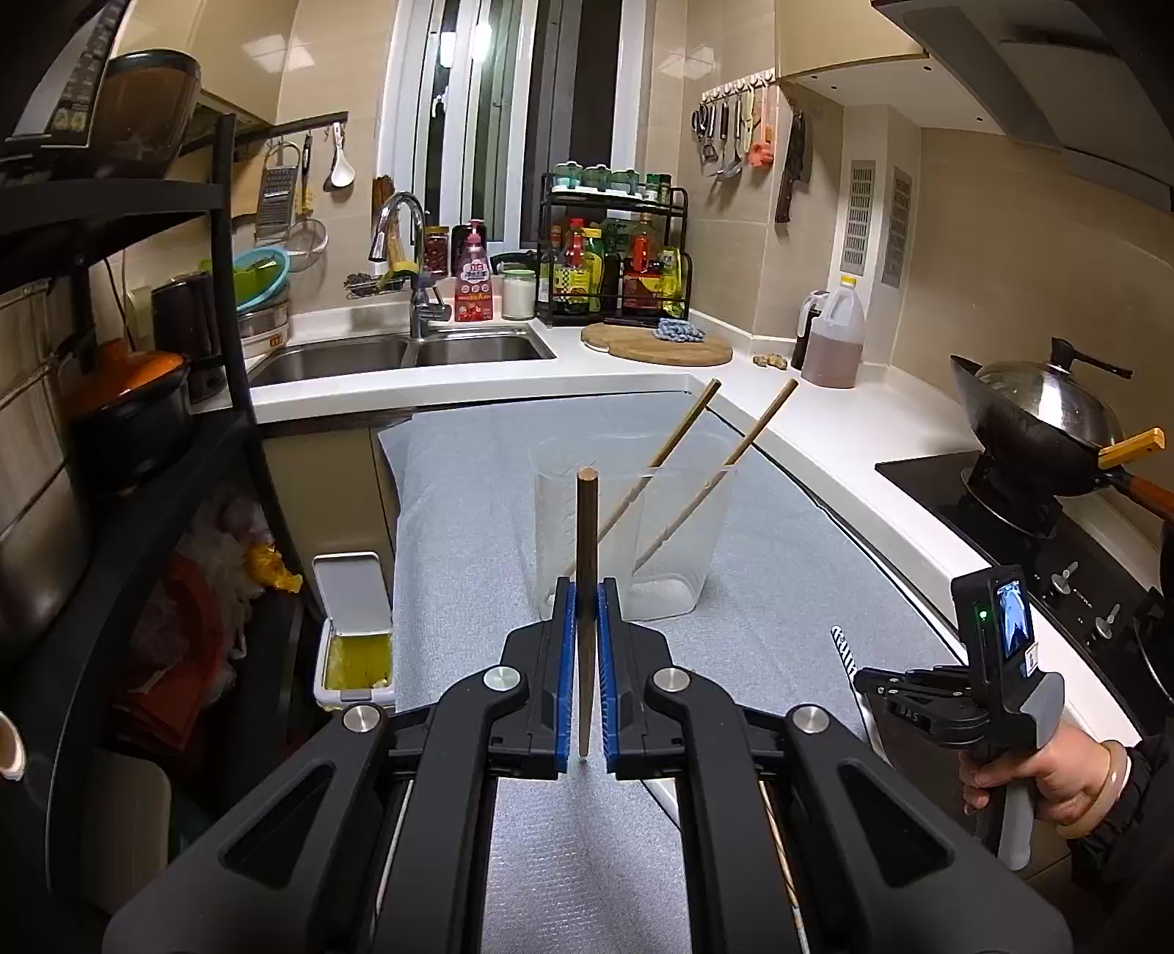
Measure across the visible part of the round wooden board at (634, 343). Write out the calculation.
Real size ≈ 33.8 cm
Edge pixels: (581, 338), (732, 354)
Size in pixels = √((732 − 581)² + (354 − 338)²) = 152 px
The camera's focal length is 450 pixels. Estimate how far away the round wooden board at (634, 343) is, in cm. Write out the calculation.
Depth = focal length × real size / size in pixels = 450 × 33.8 / 152 = 100.1 cm
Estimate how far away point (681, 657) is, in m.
0.342
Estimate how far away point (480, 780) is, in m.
0.050
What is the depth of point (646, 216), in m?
1.147
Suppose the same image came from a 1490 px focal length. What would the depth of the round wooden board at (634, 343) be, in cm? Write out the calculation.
Depth = focal length × real size / size in pixels = 1490 × 33.8 / 152 = 331.3 cm
